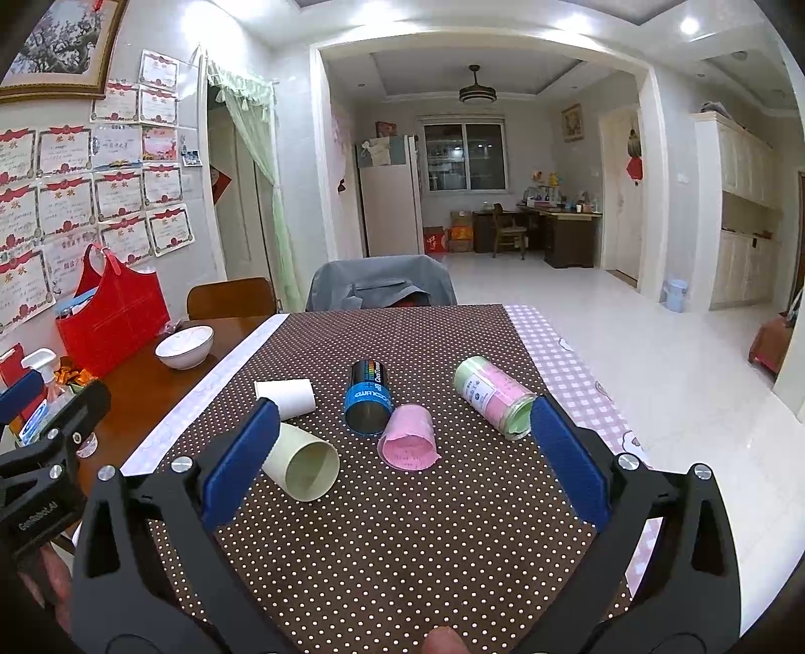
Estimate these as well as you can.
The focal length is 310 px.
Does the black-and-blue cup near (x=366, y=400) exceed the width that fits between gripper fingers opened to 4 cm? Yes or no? yes
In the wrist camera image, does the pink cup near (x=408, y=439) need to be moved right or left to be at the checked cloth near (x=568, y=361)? right
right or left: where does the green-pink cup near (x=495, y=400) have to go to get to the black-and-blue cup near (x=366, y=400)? left
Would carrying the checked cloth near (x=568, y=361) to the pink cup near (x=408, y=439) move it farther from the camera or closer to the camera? closer
